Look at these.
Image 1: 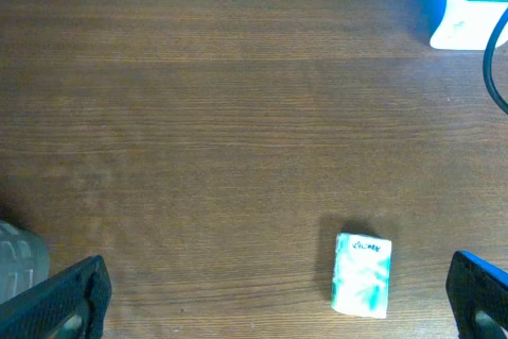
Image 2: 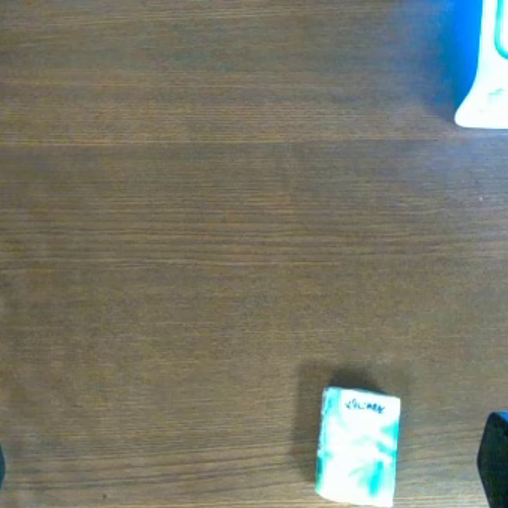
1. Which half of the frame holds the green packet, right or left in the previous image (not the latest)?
right
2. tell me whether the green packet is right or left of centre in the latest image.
right
